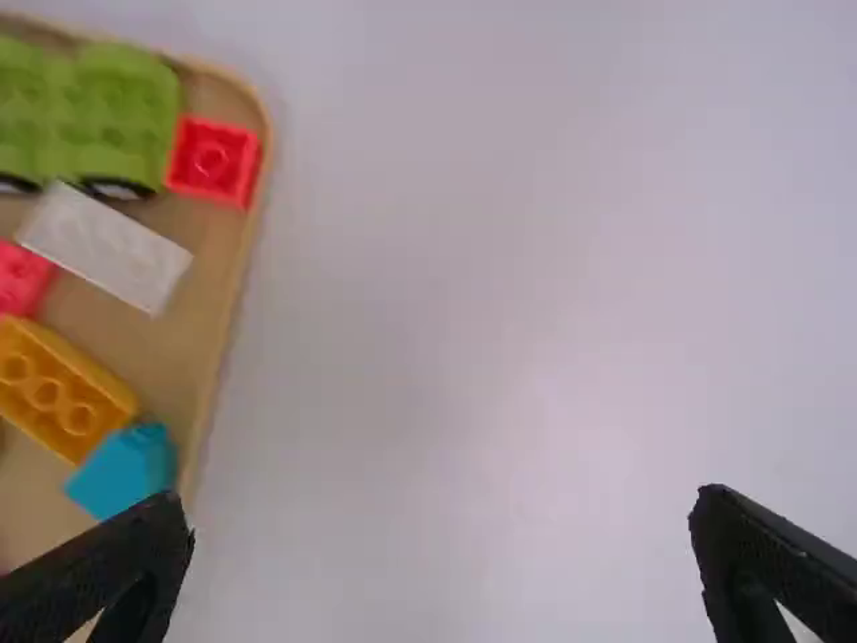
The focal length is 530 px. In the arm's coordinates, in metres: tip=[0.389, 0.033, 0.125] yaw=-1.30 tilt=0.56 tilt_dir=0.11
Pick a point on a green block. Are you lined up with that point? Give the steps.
Green block: pixel (118, 114)
Going straight down, the gripper lands at: (408, 431)
Gap right in the picture ≈ -0.124 m
Gap up in the picture ≈ 0.136 m
Picture right, in the arm's axes = (cos(yaw), sin(yaw)) = (cos(-1.30), sin(-1.30)) = (0.267, -0.964)
Picture up, in the arm's axes = (-sin(yaw), cos(yaw)) = (0.964, 0.267)
Move = gap right × picture right + gap up × picture up = -0.124 × (0.267, -0.964) + 0.136 × (0.964, 0.267) = (0.098, 0.156) m
New position = tip + move = (0.389, 0.033) + (0.098, 0.156) = (0.487, 0.189) m
Distance to move = √(0.098² + 0.156²) = 0.184 m
Lined up (within 0.02 m)? 0.184 ≥ 0.02, so no
